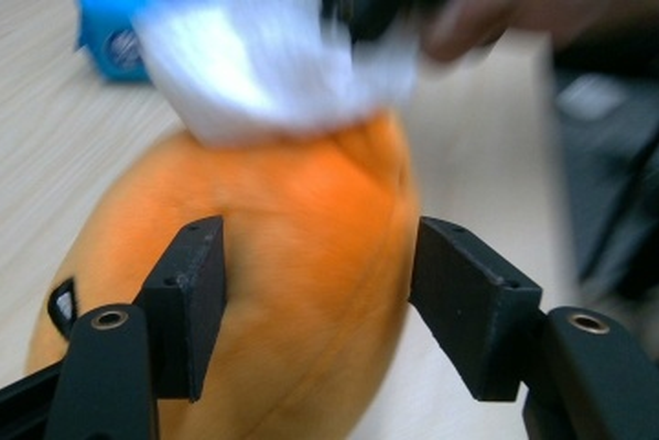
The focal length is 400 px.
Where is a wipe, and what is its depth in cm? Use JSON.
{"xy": [260, 72], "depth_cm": 11.7}
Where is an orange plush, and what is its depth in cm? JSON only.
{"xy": [306, 343], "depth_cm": 8.4}
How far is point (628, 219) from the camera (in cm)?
105.9
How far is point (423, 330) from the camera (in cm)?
19.3
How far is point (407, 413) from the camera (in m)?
0.170
